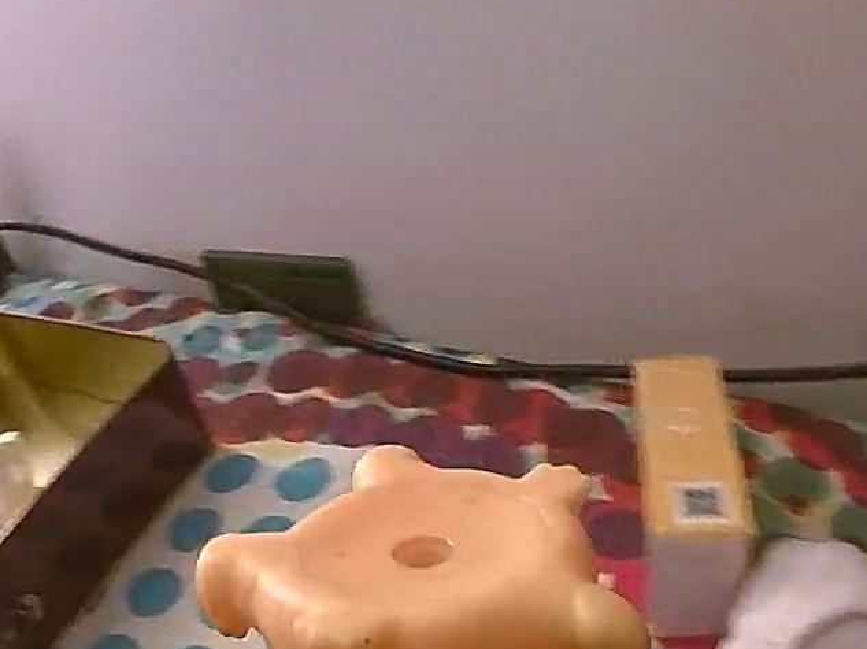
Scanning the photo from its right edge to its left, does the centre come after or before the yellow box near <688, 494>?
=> after
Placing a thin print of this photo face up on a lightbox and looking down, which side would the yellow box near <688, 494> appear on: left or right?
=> right
